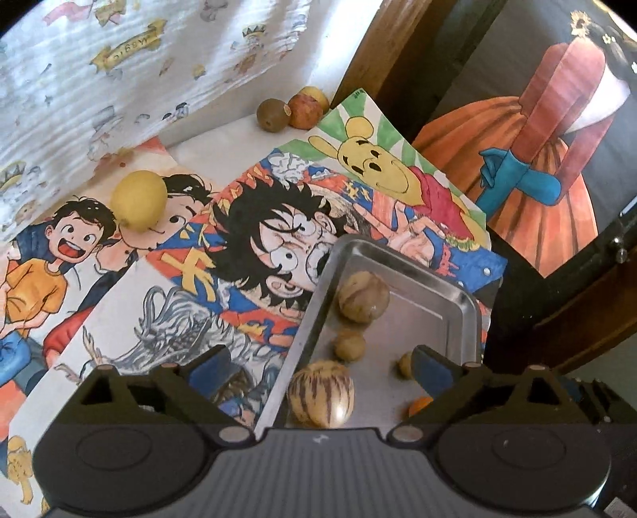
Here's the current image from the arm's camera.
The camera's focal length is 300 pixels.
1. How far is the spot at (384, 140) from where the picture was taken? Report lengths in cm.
~51 cm.
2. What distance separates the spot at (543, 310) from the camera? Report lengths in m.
~0.79 m.
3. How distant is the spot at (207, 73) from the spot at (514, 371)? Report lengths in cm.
~109 cm.
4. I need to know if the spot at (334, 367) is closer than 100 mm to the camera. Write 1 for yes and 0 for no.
0
